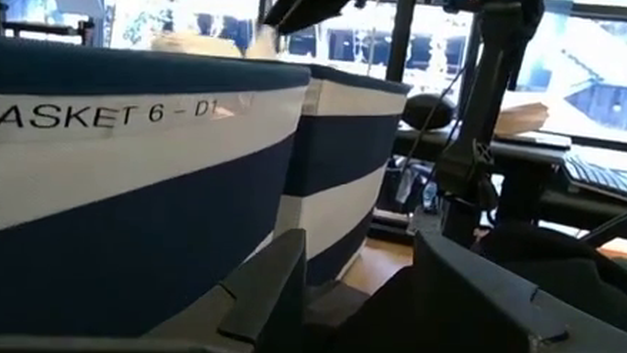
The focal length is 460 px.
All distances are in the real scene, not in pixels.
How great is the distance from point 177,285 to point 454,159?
2.001ft

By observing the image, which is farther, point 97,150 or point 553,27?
point 553,27

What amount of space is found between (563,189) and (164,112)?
0.985 metres

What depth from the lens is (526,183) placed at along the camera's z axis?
94.8 cm

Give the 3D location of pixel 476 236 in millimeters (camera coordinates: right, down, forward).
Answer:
(259, 96, 741)

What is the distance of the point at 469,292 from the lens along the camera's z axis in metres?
0.074

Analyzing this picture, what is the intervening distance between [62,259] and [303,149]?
0.742 ft

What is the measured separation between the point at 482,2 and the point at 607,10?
211.7 cm

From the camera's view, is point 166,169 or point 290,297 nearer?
point 290,297

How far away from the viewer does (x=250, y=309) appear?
0.222 feet

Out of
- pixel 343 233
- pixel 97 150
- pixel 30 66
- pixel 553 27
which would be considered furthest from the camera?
pixel 553 27

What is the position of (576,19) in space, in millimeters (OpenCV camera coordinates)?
(1335, -799, 2350)

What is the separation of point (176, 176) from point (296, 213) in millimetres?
203

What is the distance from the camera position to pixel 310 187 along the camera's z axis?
35.3cm

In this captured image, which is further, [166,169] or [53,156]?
[166,169]

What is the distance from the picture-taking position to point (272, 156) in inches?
9.47

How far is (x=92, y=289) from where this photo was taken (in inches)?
4.89

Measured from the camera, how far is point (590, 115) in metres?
2.438

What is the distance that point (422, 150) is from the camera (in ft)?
3.479

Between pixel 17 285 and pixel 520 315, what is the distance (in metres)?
0.101

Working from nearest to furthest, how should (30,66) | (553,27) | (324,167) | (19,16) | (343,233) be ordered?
1. (30,66)
2. (324,167)
3. (343,233)
4. (553,27)
5. (19,16)

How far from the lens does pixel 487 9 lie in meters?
0.679

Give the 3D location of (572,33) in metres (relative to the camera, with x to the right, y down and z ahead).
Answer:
(1.323, -0.732, 2.369)
